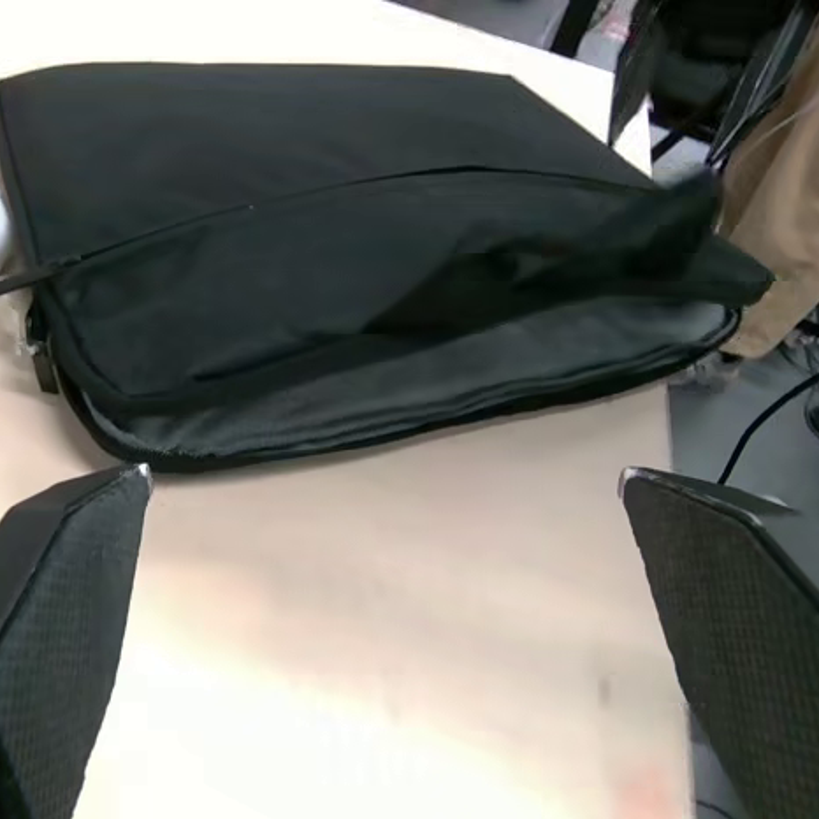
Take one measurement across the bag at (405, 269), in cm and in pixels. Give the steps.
Actual size ≈ 35.1 cm
Edges: (29, 265), (769, 274)
Size in pixels = sqrt((769 - 29)^2 + (274 - 265)^2) = 740 px
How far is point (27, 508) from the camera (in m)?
0.08
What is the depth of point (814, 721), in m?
0.06
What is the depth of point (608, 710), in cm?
22.1
